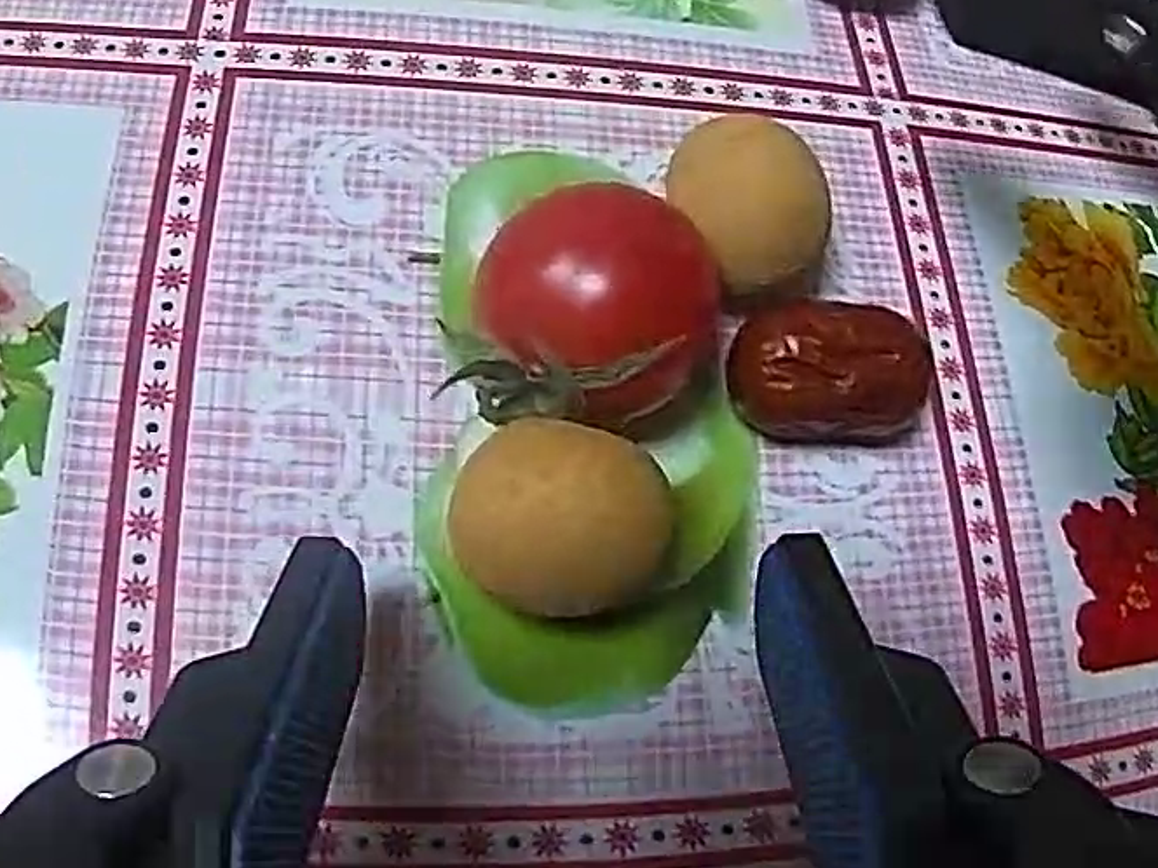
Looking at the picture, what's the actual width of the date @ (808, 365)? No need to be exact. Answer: around 2 cm
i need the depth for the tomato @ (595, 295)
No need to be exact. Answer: around 13 cm
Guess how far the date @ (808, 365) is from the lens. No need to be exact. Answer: around 15 cm
